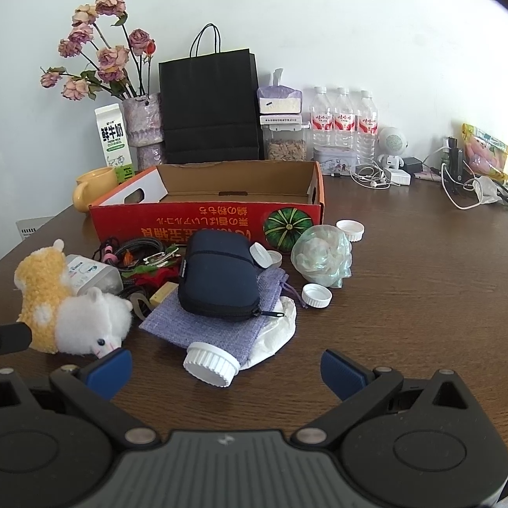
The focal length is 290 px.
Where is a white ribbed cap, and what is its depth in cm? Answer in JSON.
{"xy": [208, 362], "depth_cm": 19.5}
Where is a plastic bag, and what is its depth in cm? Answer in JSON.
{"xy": [321, 254], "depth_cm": 27.3}
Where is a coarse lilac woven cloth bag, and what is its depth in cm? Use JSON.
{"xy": [179, 327], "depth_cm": 25.0}
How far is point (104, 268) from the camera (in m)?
0.299
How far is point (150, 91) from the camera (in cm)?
72.2
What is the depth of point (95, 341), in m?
0.231
